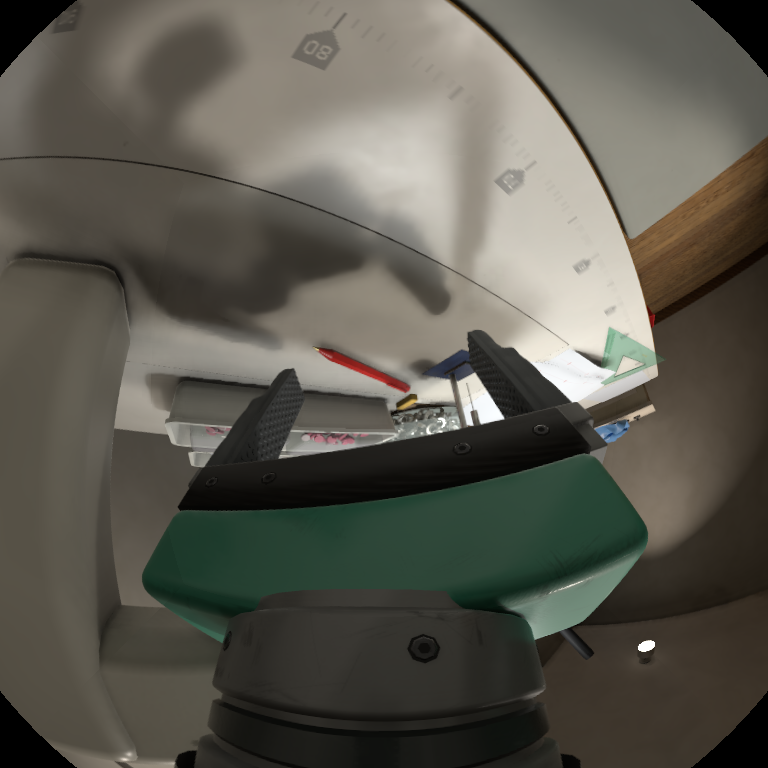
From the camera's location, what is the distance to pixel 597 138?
0.269 ft

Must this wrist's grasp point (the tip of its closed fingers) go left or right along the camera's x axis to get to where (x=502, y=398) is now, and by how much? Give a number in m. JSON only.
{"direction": "right", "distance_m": 0.054}

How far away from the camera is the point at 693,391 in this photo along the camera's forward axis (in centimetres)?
143.2

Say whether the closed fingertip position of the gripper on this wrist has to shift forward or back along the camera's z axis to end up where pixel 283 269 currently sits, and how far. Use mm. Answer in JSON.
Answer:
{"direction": "back", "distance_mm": 41}

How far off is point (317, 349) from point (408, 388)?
5.07 inches

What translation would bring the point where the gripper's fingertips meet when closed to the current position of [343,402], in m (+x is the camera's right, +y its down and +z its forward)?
(-0.043, 0.031, 0.136)

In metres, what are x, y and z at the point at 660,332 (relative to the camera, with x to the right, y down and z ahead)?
(2.337, -0.435, 1.704)

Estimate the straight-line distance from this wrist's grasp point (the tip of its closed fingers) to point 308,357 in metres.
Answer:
0.081

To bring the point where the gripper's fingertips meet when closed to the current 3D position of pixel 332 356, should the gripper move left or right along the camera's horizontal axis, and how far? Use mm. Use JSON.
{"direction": "left", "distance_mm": 39}

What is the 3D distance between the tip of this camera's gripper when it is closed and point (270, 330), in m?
0.083

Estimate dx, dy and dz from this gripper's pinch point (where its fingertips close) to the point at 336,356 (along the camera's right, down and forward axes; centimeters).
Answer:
(-3.6, -1.1, 4.4)

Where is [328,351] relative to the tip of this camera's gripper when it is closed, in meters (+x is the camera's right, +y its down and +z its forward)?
(-0.041, -0.014, 0.039)

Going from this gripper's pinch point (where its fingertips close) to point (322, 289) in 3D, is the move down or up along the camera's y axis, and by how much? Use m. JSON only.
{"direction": "up", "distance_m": 0.045}

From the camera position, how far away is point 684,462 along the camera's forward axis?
1423 millimetres

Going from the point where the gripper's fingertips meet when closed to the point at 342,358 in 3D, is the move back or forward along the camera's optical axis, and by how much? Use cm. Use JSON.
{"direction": "forward", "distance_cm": 5.0}

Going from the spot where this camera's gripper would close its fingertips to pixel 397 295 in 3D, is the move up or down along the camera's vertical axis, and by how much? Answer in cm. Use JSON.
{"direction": "up", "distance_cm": 4.5}

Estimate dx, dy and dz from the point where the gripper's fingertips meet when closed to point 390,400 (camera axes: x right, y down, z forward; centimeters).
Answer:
(0.9, 3.1, 18.2)

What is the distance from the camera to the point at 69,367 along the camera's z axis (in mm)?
73
